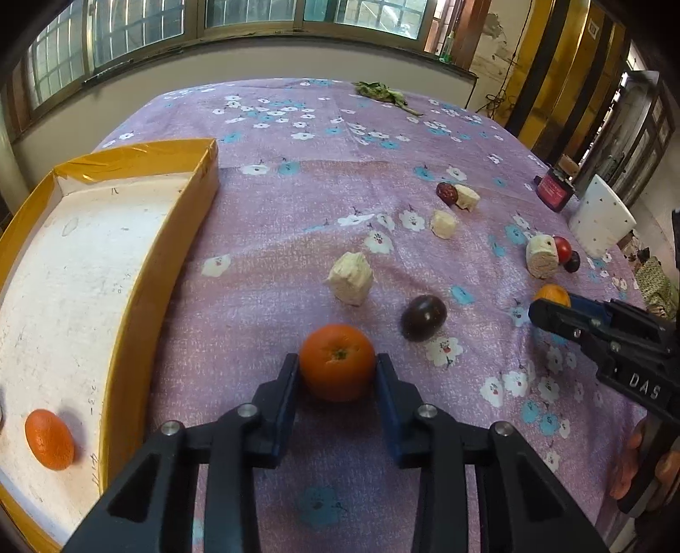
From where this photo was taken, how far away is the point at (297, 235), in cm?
around 15.9 centimeters
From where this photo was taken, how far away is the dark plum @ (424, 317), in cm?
around 12.9 centimeters
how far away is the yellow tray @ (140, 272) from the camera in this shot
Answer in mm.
around 95 millimeters
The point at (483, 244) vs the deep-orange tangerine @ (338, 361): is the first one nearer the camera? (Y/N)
N
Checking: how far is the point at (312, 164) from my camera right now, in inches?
around 8.6 inches
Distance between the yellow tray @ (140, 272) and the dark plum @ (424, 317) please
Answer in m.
around 0.141 meters
